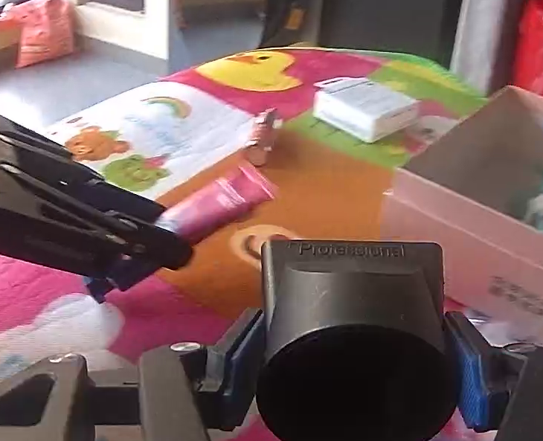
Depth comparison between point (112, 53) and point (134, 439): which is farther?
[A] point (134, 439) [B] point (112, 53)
[B] point (112, 53)
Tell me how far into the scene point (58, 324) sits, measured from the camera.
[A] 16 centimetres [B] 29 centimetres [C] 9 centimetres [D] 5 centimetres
[B] 29 centimetres
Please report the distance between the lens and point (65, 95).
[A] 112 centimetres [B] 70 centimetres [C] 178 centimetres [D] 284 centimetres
[C] 178 centimetres
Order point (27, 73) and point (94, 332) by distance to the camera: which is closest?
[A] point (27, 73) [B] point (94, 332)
[B] point (94, 332)
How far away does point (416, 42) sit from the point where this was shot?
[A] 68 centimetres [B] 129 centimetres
[B] 129 centimetres
